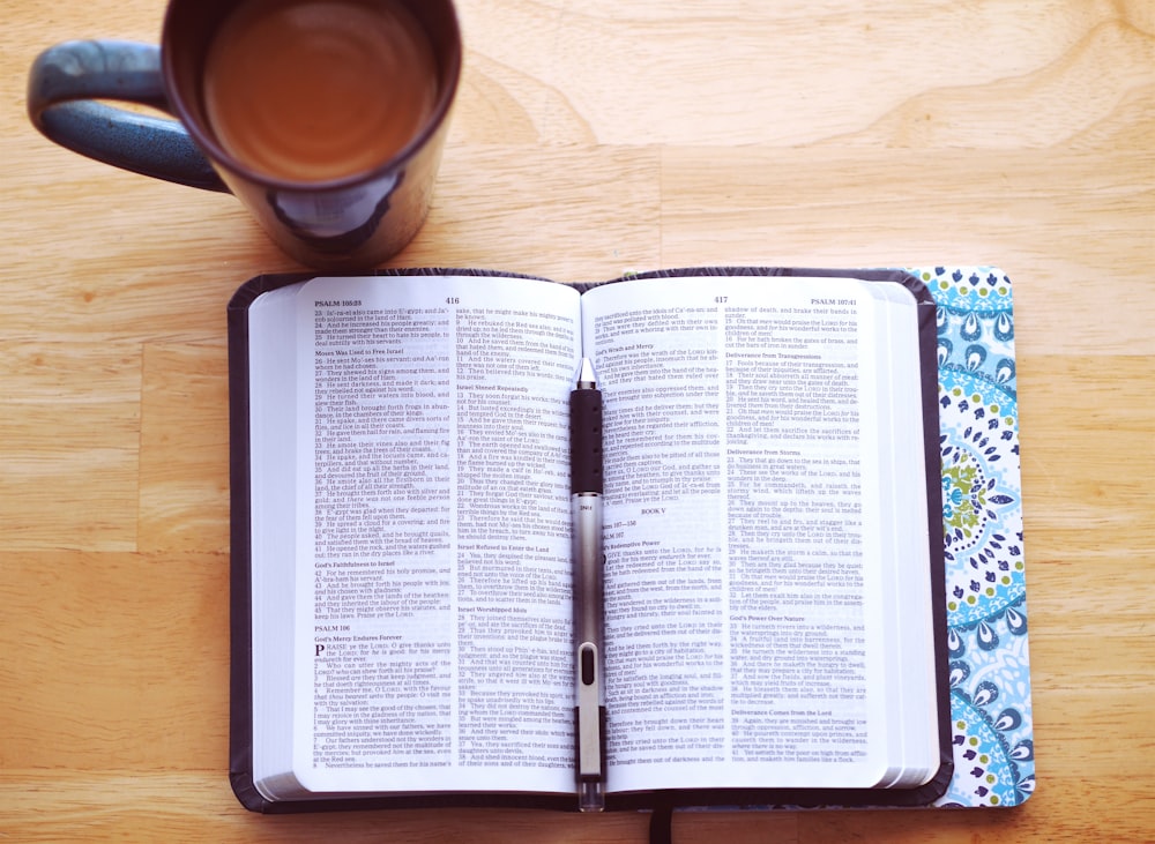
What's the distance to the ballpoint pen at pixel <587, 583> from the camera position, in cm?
Roughly 45.3 cm.
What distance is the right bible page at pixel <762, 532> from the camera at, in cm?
Roughly 46.1 cm.
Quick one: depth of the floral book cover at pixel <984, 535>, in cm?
Roughly 47.2 cm.
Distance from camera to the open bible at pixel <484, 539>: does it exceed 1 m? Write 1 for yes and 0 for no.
0
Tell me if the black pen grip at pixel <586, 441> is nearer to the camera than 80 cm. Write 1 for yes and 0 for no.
1
